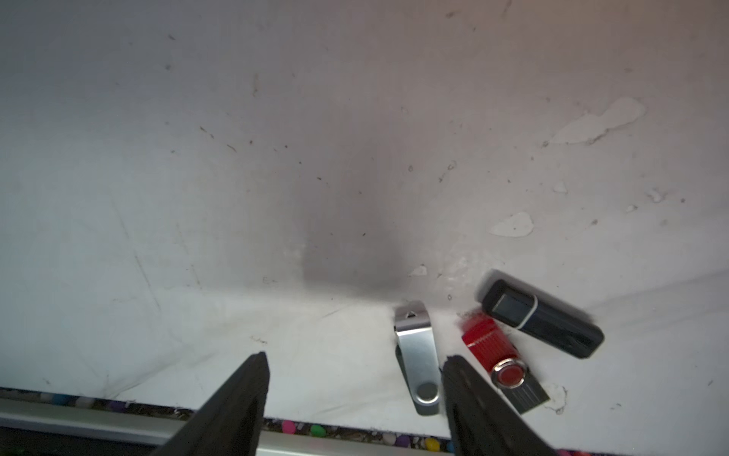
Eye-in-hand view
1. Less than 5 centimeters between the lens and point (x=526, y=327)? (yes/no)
No.
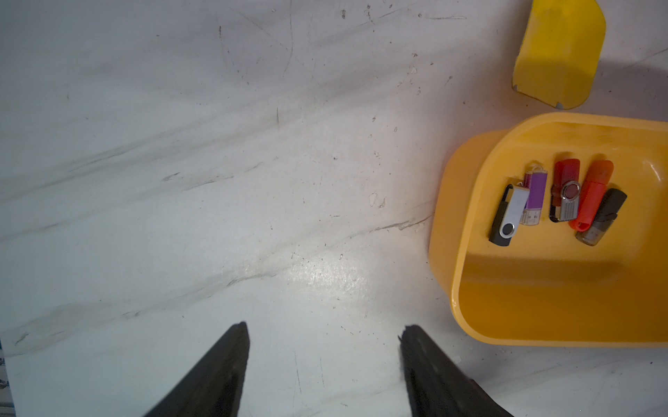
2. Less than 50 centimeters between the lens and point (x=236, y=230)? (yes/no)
Yes.
